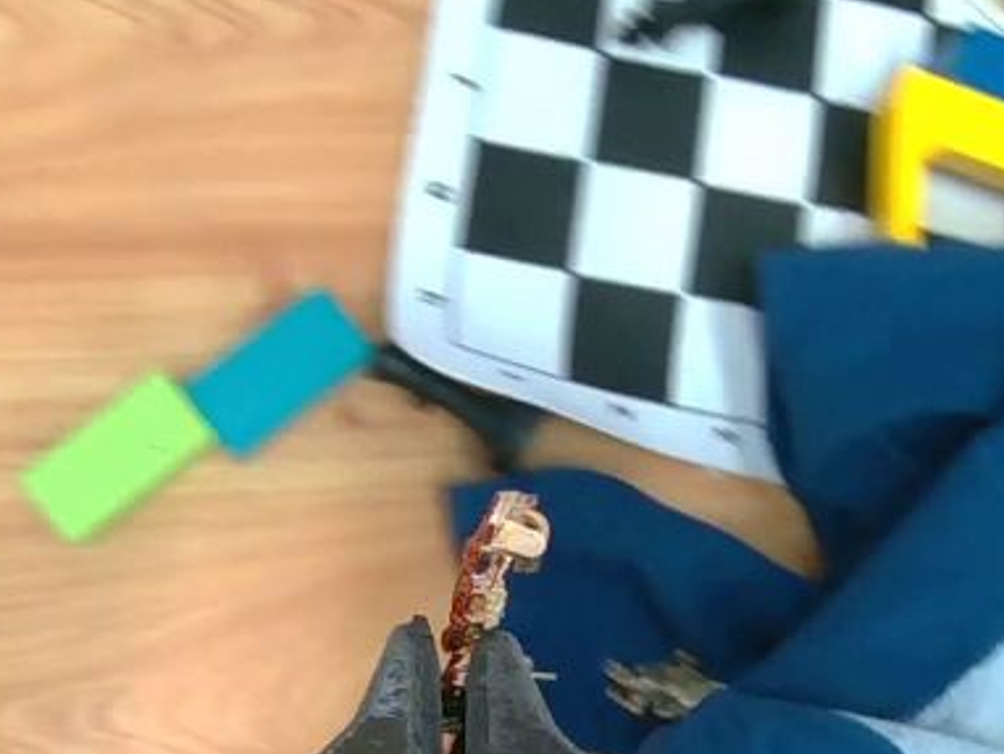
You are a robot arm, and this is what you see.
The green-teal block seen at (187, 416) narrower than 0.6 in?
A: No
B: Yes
A
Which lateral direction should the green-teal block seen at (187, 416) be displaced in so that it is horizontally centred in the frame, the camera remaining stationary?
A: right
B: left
A
